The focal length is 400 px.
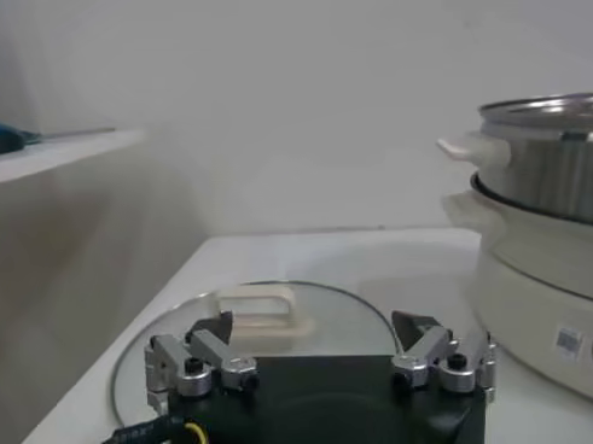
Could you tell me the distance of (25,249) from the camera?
800 millimetres

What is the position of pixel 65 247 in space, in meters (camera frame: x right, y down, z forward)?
(-0.466, 0.052, 0.791)

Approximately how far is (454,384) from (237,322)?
277mm

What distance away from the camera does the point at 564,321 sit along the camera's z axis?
0.304 m

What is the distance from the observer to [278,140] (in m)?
0.685

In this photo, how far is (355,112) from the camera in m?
0.658

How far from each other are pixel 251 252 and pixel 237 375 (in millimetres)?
499

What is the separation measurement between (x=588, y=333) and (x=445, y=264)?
270 millimetres

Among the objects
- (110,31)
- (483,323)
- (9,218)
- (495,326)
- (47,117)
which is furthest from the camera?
(9,218)

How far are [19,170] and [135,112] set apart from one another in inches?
14.26

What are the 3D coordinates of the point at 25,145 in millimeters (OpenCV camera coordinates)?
(-354, -100, 511)

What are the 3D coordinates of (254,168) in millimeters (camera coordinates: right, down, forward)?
(-75, -95, 705)

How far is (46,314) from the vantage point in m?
0.846

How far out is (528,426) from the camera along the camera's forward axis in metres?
0.294

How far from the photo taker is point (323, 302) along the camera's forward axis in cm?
47.8

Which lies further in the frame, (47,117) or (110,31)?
(47,117)

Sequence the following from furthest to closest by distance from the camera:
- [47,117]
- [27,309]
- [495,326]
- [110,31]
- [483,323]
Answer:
[27,309], [47,117], [110,31], [483,323], [495,326]

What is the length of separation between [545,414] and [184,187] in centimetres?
62.0

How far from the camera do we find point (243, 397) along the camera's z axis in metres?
0.149

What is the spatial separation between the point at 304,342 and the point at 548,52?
22.28 inches

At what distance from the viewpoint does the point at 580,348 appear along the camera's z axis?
29.8 centimetres

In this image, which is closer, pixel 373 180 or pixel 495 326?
pixel 495 326

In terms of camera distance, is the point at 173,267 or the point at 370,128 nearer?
the point at 370,128
